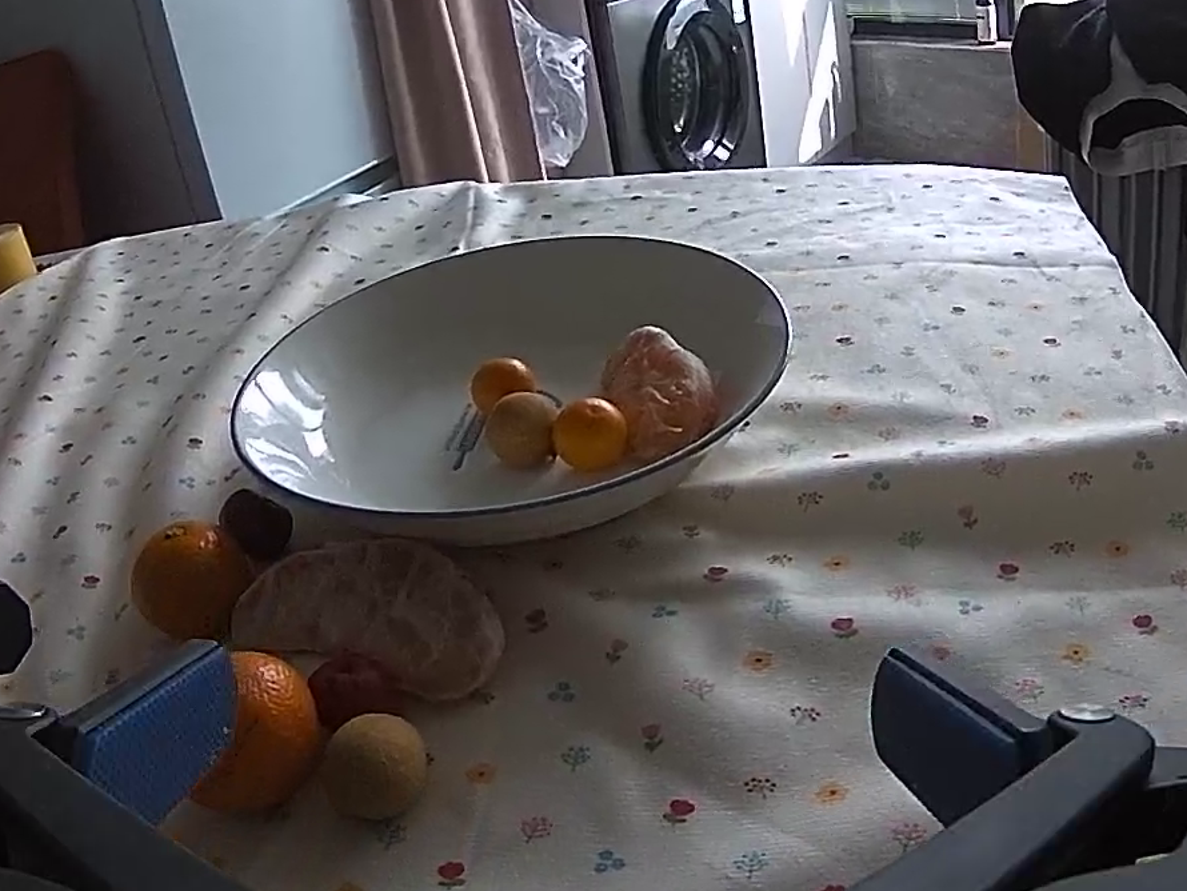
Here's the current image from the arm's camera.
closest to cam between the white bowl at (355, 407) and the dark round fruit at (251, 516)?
dark round fruit
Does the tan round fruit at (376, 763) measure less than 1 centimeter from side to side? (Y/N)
N.
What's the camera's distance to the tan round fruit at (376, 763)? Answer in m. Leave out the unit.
0.234
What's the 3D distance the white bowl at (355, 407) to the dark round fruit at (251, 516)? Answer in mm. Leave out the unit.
83
